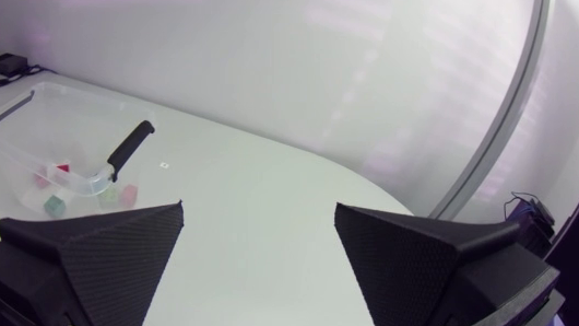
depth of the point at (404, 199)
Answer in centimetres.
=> That's 92.8 cm.
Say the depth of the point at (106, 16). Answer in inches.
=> 20.9 in from the camera.
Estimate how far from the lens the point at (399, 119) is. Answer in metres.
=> The point at (399, 119) sits about 0.742 m away.
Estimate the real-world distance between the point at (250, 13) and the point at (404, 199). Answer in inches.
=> Straight line: 34.1 in.
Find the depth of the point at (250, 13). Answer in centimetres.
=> The camera is 57.2 cm from the point at (250, 13).
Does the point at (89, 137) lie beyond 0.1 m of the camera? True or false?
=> true
